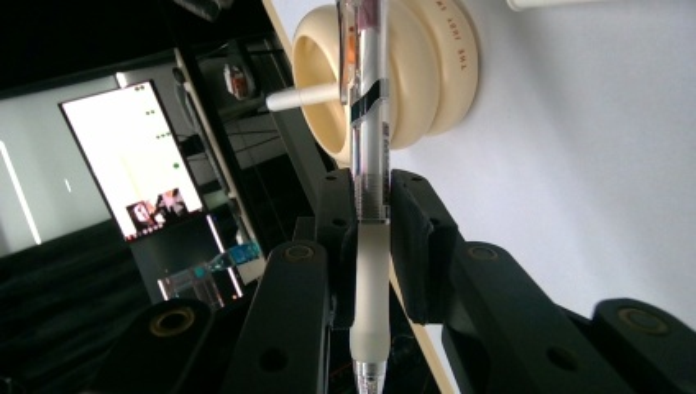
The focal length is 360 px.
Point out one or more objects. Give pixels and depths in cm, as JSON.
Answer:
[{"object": "pen", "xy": [366, 156], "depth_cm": 9.2}, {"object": "pot", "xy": [444, 56], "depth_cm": 21.4}]

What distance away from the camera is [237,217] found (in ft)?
4.096

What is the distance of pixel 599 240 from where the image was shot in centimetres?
20.6

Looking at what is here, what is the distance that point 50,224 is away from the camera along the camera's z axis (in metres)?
1.827

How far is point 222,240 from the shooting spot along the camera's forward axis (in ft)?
4.636

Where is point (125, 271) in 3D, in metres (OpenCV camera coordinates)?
(-1.200, 0.401, 1.908)

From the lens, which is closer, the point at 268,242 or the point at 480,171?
the point at 480,171

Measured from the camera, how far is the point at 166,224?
1.343m

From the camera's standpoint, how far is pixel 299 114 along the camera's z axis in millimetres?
1771

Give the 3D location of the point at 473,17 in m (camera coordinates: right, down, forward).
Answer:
(0.079, -0.114, 0.223)

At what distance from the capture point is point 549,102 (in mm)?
202

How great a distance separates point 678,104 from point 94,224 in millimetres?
2299

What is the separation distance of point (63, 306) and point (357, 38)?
2.324 m

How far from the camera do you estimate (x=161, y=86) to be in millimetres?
1643

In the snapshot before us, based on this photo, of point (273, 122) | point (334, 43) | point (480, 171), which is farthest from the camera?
point (273, 122)

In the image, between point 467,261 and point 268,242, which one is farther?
point 268,242

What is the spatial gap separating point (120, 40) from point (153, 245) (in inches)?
38.85

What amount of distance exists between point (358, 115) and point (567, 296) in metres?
0.229
